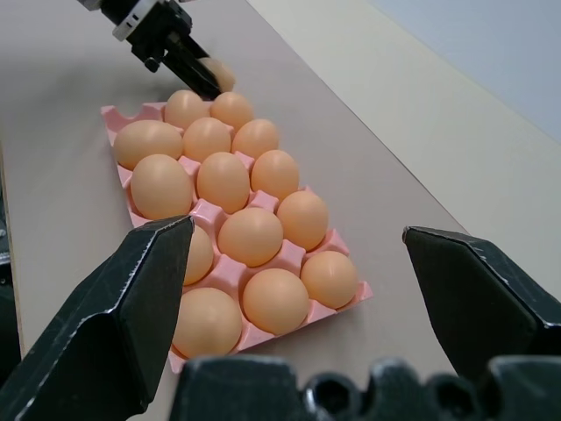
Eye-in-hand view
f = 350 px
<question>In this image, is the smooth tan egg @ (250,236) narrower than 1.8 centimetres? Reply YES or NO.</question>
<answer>NO</answer>
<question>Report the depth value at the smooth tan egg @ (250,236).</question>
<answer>22.3 centimetres</answer>
